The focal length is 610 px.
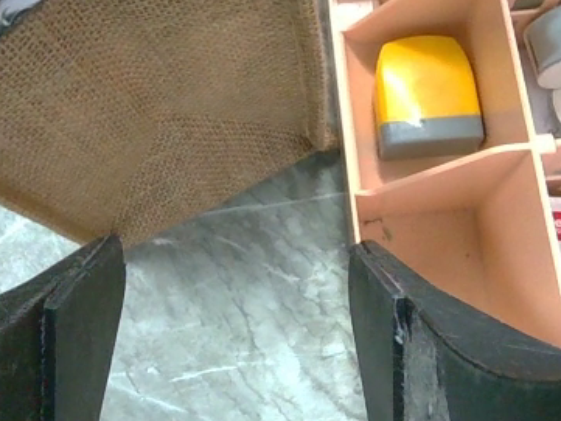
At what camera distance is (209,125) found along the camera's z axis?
0.244 meters

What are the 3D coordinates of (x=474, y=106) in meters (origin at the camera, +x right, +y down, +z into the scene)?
(0.083, -0.045, 0.261)

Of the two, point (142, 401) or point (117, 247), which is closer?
point (117, 247)

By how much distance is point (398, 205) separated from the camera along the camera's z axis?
0.923ft

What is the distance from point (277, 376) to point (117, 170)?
0.123m

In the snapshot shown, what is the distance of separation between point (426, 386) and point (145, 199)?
0.675 ft

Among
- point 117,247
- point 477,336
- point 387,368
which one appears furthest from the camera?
point 117,247

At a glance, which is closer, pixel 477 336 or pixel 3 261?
pixel 477 336

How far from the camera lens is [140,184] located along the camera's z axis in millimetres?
259

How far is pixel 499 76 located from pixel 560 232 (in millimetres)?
70

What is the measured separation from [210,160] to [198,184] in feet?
0.056

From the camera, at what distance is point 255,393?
287mm

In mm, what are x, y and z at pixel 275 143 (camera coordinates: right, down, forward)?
(-2, -32, 286)

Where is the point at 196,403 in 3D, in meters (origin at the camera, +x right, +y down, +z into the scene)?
(-0.039, 0.089, 0.287)

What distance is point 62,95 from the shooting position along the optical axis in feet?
0.594

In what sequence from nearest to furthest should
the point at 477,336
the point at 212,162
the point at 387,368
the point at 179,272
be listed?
the point at 477,336, the point at 387,368, the point at 212,162, the point at 179,272

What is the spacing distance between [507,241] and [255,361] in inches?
4.91

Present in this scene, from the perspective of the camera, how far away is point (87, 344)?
11.2 centimetres

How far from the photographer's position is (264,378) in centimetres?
28.8

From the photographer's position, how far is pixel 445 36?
281mm

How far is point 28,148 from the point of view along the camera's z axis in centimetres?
18.9

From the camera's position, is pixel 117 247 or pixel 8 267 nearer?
pixel 117 247

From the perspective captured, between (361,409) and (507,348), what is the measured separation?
0.697 ft
